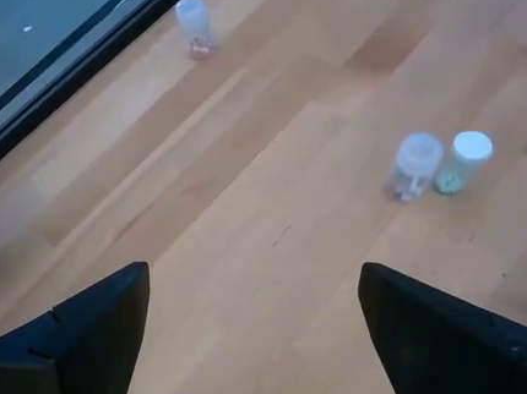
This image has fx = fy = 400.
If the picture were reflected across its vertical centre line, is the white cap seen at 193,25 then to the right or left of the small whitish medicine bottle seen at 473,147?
Right
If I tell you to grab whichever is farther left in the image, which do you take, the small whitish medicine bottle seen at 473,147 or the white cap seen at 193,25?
The white cap
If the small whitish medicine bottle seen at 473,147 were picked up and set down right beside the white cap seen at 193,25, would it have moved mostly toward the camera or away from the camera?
Away from the camera
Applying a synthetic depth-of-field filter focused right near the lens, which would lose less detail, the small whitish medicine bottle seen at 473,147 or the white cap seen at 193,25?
The small whitish medicine bottle
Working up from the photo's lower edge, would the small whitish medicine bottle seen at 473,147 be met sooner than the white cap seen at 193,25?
Yes
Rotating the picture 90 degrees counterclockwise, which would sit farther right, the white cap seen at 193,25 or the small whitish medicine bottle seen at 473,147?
The small whitish medicine bottle
